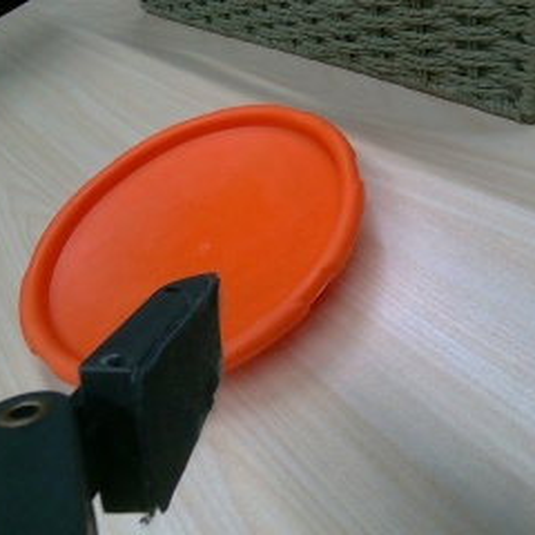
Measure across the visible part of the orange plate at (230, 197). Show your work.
Real size ~ 14.2 cm
Edges: (48, 360), (344, 138)
Size in the image = sqrt((344 - 48)**2 + (360 - 138)**2) = 370 px
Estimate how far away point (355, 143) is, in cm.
23.5
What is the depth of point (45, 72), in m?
0.405
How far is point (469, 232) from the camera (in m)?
0.184
